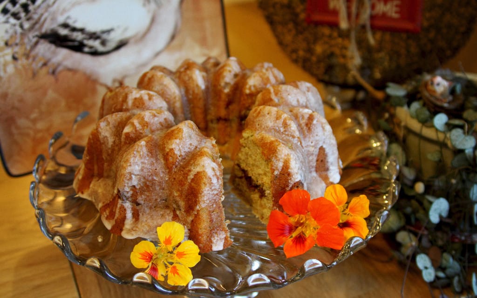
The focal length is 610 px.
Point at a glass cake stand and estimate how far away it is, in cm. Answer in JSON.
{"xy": [244, 226], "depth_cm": 51.5}
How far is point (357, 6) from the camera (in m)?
0.697
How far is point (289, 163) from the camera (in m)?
0.486
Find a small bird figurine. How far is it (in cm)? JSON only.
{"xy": [440, 95], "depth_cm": 57.4}
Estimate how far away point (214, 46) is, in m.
0.761
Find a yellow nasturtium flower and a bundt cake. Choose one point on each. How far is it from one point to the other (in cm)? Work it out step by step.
Yellow nasturtium flower: pixel (167, 255), depth ≈ 44.8 cm
Bundt cake: pixel (190, 141), depth ≈ 48.6 cm
Difference in the image plane ≈ 8.6 cm
Depth difference = 48.6 - 44.8 = 3.8 cm
Straight-line distance = √(difference in the image plane² + depth difference²) = √(8.6² + 3.8²) = 9.4 cm
